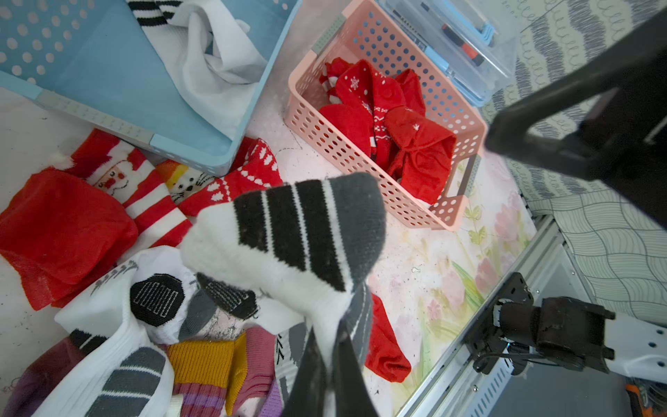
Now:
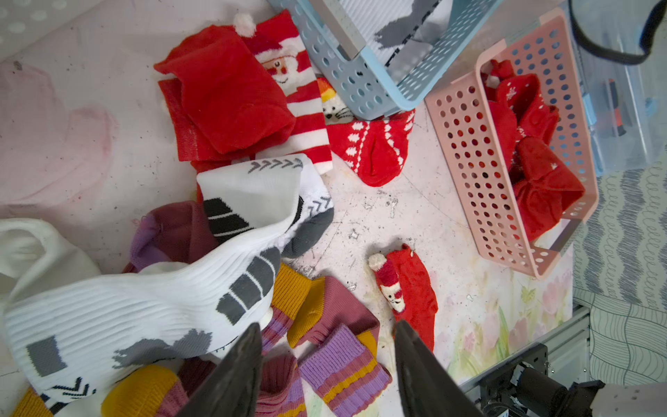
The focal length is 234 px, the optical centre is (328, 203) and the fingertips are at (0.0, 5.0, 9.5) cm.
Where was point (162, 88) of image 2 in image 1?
[1, 252]
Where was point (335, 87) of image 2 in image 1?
[181, 163]
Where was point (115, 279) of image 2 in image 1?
out of view
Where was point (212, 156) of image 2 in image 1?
[68, 290]
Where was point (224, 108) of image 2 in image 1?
[64, 243]
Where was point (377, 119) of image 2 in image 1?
[231, 170]
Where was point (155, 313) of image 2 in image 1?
out of view
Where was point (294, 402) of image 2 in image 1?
out of view
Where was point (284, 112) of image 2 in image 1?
[111, 222]
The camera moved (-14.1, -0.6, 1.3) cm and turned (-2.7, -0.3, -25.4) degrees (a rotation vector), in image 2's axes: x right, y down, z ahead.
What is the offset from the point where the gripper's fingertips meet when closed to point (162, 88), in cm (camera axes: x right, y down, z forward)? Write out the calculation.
Match in image 1: (1, 252)
Lens distortion: small
With the camera's turn undone = (1, 252) rotated by (2.7, 0.3, 25.4) degrees = (16, 97)
Disparity in x = 16 - 162 = -146 px
Pixels from centre = 16 - 328 = -312 px
Depth = (focal length · move right - pixels from centre · move ahead) / disparity = (234 · (-14.1) - (-312) · 1.3) / (-146) = (-3299.4 - (-405.6)) / (-146) = -2893.8 / (-146) = 19.8 cm
Right of the camera ≈ -14.1 cm
Down from the camera ≈ -9.1 cm
Offset = (right, down, depth) - fingertips = (-14.1, -9.1, 19.8) - (0.0, 5.0, 9.5) = (-14.1, -14.1, 10.3) cm
Between the fingers? no
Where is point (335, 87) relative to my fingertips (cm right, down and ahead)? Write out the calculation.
Match in image 1: (181, 163)
Lens distortion: small
With the camera's turn undone = (181, 163) rotated by (2.7, 0.3, 25.4) degrees = (215, 92)
Disparity in x = 215 - 335 = -120 px
Pixels from centre = 215 - 328 = -113 px
Depth = (focal length · move right - pixels from centre · move ahead) / disparity = (234 · (-14.1) - (-113) · 1.3) / (-120) = (-3299.4 - (-146.9)) / (-120) = -3152.5 / (-120) = 26.3 cm
Right of the camera ≈ 0.7 cm
Down from the camera ≈ -12.1 cm
Offset = (right, down, depth) - fingertips = (0.7, -12.1, 26.3) - (0.0, 5.0, 9.5) = (0.7, -17.1, 16.8) cm
Between the fingers? no
